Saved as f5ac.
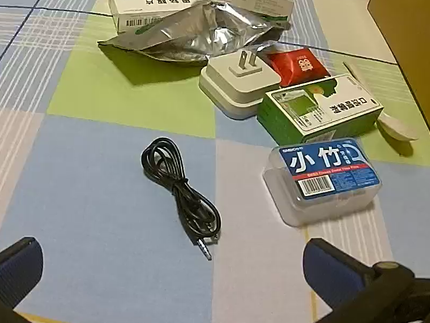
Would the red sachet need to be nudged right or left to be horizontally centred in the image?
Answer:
left
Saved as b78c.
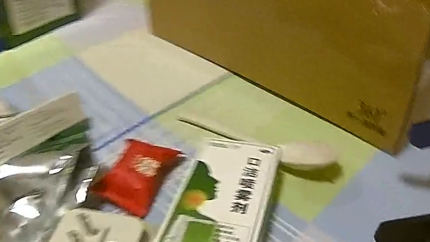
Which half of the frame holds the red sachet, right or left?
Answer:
left
